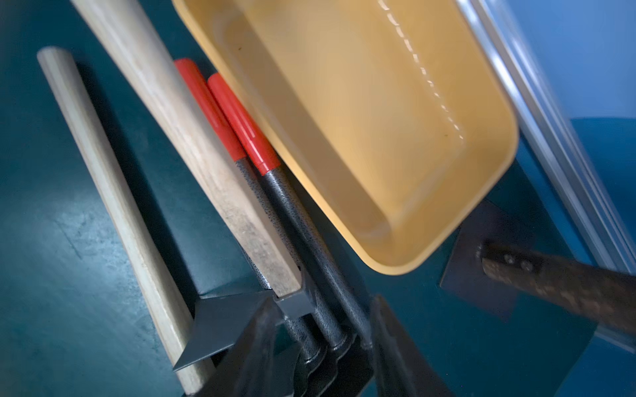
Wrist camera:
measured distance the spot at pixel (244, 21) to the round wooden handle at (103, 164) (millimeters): 205
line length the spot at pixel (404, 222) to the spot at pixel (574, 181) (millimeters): 229
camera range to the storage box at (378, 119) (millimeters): 300
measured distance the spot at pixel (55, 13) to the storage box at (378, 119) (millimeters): 363
